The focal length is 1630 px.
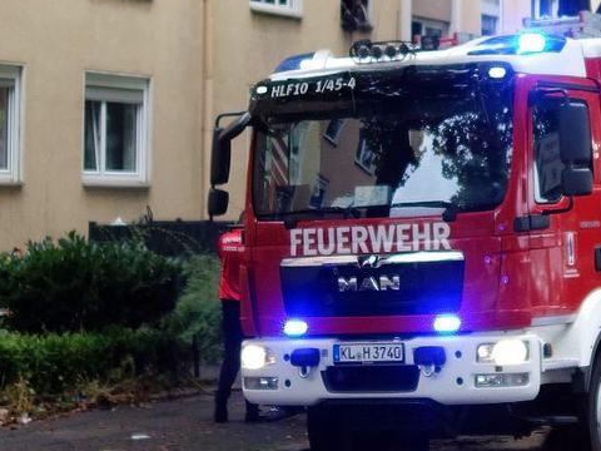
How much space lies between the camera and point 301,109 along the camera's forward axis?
34.9 feet

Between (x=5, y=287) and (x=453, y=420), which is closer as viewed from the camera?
(x=453, y=420)

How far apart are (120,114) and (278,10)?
13.2 ft

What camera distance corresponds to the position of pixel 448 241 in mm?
9885

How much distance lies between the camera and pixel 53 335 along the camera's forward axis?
15069 millimetres

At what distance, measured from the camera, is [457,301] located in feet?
32.4

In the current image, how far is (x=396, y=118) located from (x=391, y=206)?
0.58 meters

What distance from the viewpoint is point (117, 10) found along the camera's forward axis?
26349 mm

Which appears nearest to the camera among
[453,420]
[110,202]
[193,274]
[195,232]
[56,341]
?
[453,420]

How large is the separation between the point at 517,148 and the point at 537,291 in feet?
2.89

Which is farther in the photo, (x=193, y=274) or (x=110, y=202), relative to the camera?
(x=110, y=202)

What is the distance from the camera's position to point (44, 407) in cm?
1434

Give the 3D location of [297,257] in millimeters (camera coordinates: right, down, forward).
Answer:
(-20, 205, 10442)

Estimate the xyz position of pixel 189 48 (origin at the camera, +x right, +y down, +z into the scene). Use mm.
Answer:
(-1864, -2987, 27583)

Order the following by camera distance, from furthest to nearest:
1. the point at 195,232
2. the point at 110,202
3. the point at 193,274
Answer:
the point at 110,202 > the point at 195,232 > the point at 193,274

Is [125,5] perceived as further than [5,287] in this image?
Yes

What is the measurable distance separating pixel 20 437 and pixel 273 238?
11.3 ft

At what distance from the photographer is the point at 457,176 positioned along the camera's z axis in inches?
394

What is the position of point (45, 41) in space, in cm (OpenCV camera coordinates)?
(-389, -281, 2519)

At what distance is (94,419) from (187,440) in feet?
5.08

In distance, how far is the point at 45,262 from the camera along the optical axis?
51.6ft

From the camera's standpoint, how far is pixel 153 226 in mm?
20082

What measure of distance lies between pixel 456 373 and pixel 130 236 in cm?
1028
